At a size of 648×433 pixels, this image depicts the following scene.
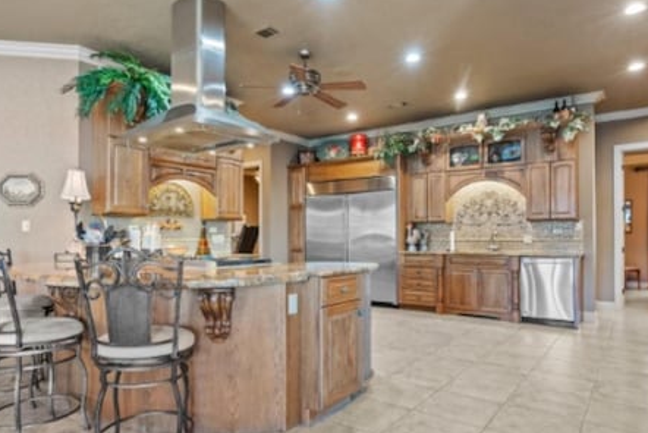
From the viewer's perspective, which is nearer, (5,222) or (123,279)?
(123,279)

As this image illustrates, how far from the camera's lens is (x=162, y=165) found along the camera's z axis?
16.6 ft

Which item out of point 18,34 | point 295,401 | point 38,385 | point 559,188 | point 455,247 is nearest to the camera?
point 295,401

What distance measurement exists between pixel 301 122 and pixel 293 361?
515 cm

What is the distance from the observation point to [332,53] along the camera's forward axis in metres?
4.49

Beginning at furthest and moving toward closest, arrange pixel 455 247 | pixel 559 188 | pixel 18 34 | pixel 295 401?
pixel 455 247 > pixel 559 188 > pixel 18 34 > pixel 295 401

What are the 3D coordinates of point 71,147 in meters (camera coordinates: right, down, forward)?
(-2.54, -0.68, 4.40)

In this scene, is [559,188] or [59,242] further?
[559,188]

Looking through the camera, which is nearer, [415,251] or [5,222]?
[5,222]

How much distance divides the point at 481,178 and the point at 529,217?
867 millimetres

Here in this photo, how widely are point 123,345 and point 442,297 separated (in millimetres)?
4761

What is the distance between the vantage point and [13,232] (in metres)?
4.26

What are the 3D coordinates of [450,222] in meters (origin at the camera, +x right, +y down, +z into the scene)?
(1.98, 0.10, 6.64)

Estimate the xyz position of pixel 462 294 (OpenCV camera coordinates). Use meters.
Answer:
(1.90, 1.07, 5.79)

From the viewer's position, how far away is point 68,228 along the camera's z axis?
4.35 m

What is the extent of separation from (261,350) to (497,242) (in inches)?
193

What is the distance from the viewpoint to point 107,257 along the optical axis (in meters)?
2.03

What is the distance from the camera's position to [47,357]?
9.59 feet

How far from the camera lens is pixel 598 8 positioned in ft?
11.7

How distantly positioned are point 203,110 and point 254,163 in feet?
16.5

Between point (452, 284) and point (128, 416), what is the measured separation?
4518mm

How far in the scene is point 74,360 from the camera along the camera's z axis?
2.80m

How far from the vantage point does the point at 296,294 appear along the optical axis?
2.52 meters
